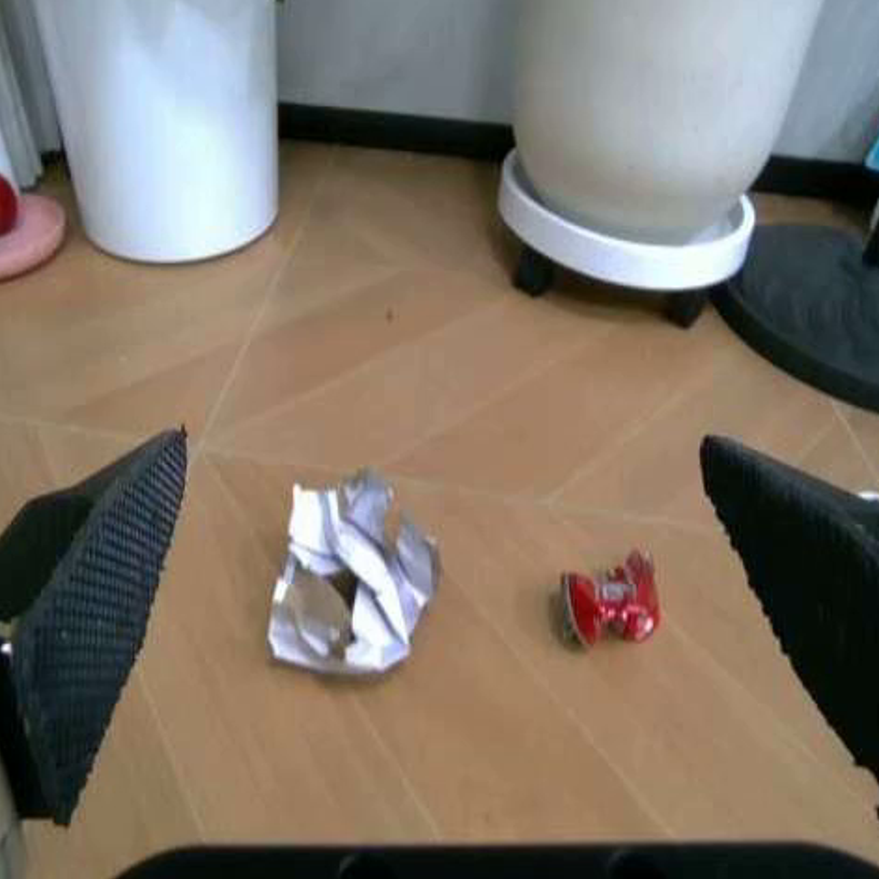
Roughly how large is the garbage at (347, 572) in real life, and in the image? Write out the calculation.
Physical size ≈ 13.6 cm
Edge pixels: (285, 560), (435, 589)
Size in the image = √((435 - 285)² + (589 - 560)²) = 153 px
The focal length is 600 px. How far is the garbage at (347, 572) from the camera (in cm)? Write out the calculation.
Distance = focal length · physical size / size in the image = 600 · 13.6 / 153 = 53.3 cm
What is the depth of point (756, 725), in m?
0.51
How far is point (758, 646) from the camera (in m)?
0.55
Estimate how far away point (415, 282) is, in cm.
96.2
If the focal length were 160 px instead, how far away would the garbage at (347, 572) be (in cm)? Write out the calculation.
Distance = focal length · physical size / size in the image = 160 · 13.6 / 153 = 14.2 cm
